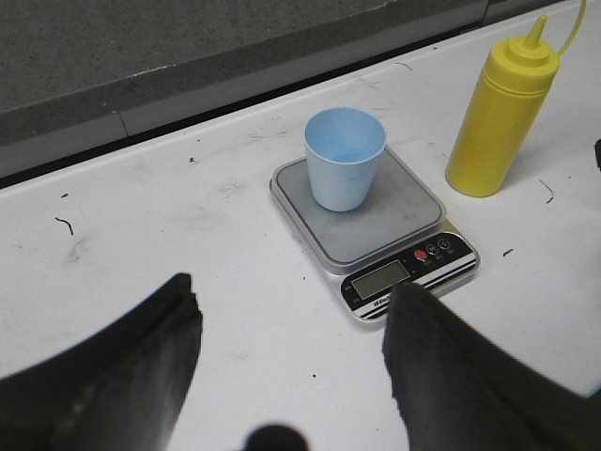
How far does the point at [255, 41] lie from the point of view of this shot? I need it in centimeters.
56.0 centimeters.

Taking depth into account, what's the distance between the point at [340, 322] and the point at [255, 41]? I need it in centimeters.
34.6 centimeters.

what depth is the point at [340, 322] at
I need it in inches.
16.8 inches.

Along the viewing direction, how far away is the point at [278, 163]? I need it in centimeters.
56.0 centimeters.

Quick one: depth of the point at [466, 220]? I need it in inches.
20.0 inches.

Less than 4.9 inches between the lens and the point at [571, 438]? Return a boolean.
True

